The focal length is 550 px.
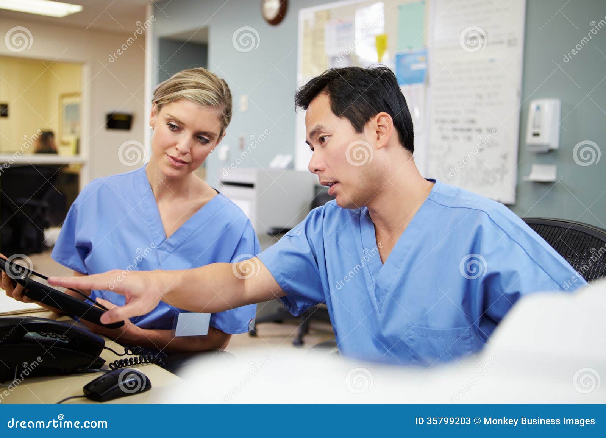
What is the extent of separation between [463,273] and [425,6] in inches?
104

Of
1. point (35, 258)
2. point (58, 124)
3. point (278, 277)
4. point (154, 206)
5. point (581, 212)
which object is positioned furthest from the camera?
point (58, 124)

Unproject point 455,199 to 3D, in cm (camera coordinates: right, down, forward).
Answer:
(33, -4, 120)

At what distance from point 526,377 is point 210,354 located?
0.81 meters

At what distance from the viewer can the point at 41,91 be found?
888 centimetres

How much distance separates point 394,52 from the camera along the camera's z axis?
3.51 m

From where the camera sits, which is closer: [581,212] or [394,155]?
[394,155]

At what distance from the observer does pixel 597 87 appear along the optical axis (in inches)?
101

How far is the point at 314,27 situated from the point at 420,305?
3.31m

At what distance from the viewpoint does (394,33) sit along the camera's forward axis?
138 inches

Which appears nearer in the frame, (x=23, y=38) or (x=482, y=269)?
(x=482, y=269)

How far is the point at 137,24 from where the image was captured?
6809mm

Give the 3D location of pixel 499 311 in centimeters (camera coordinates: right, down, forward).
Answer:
(39, 18, 108)

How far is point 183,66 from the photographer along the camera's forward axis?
6516mm

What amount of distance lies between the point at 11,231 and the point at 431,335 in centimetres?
517

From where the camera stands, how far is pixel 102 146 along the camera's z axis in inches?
300

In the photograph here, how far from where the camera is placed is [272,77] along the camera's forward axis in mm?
4418

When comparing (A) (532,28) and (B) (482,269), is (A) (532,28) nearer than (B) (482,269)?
No

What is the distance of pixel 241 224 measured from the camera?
1.55 m

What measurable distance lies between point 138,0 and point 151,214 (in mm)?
4894

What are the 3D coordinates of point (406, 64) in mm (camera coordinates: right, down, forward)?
(653, -973, 3428)

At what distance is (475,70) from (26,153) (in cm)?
649

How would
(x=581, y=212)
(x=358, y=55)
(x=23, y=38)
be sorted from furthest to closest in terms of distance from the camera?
(x=23, y=38)
(x=358, y=55)
(x=581, y=212)
